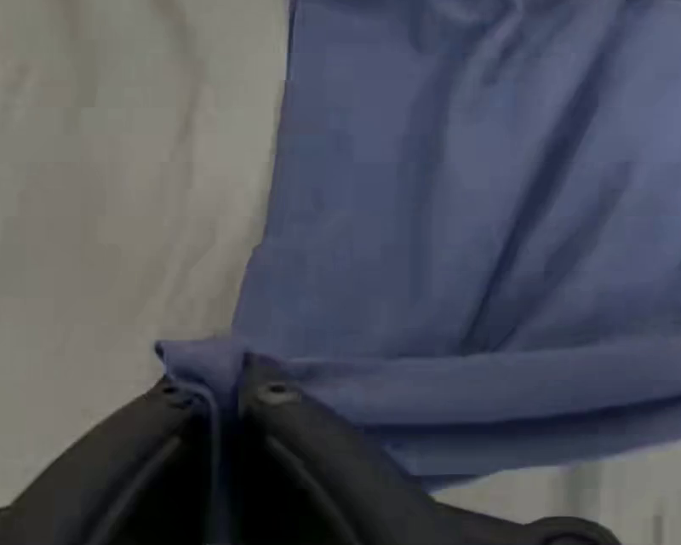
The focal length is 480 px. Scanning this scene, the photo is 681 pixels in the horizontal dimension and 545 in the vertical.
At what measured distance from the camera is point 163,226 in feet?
0.669

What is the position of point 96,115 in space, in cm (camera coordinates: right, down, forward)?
(-12.6, -8.0, 21.9)

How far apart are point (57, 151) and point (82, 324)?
94 millimetres

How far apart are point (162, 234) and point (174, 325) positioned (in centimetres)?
4.2

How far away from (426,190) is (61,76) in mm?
209

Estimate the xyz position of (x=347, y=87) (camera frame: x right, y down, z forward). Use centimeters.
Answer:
(0.6, -9.5, 24.2)

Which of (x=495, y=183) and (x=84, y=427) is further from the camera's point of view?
(x=495, y=183)

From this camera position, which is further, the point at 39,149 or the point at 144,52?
the point at 144,52

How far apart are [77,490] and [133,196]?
17.0 cm

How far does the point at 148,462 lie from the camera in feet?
0.244

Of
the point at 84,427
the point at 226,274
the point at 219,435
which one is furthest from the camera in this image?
the point at 226,274

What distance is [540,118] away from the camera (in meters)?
0.241

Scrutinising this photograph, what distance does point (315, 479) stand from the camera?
0.075m

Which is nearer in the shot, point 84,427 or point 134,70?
point 84,427

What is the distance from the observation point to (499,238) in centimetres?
21.3

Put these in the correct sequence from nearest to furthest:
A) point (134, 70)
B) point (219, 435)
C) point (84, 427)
1. point (219, 435)
2. point (84, 427)
3. point (134, 70)

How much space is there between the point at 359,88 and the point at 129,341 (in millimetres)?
167

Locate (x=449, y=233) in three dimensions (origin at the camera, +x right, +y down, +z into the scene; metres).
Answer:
(0.048, -0.016, 0.212)

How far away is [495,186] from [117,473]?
200mm

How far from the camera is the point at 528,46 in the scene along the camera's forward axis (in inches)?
10.30

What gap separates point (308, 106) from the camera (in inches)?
9.26

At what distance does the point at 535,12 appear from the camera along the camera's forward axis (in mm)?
273

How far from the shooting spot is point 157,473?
0.075m
